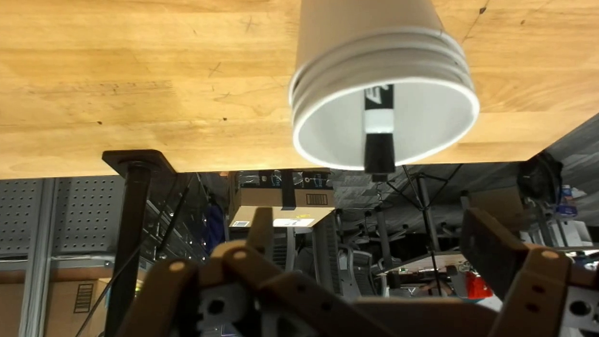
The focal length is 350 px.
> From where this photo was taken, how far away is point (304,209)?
47.8 inches
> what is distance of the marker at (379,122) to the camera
7.3 inches
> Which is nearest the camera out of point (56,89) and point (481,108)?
Point (56,89)
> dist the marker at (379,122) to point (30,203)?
48.6 inches
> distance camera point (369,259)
163.0 inches
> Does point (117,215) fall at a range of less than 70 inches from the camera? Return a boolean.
True
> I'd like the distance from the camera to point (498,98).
15.8 inches
